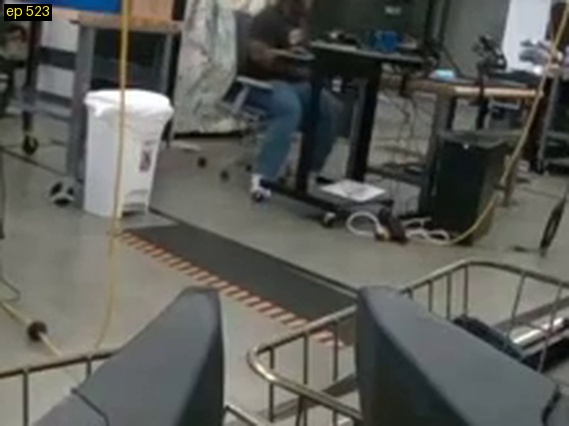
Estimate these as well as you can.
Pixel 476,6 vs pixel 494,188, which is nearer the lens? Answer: pixel 494,188
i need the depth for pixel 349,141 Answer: 5.09 m
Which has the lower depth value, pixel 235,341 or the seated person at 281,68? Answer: pixel 235,341
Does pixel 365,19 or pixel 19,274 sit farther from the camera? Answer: pixel 365,19
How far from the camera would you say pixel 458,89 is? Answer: 4.97 m
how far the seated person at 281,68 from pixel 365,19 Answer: 0.53 m
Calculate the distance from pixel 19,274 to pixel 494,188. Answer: 2.73 m
